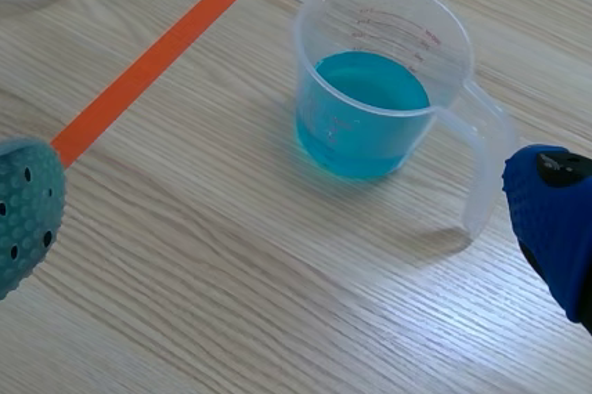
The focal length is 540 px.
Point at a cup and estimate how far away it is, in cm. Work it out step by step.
Location: (383, 53)
Opposite edges: (360, 177), (442, 3)
Apparent size = √((442 - 360)² + (177 - 3)²) = 192 px
Actual size ≈ 10.7 cm
Depth = focal length · actual size / apparent size = 540 · 10.7 / 192 = 30.1 cm
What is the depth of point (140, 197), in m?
0.304
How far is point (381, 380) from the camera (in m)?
0.269
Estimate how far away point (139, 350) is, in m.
0.261
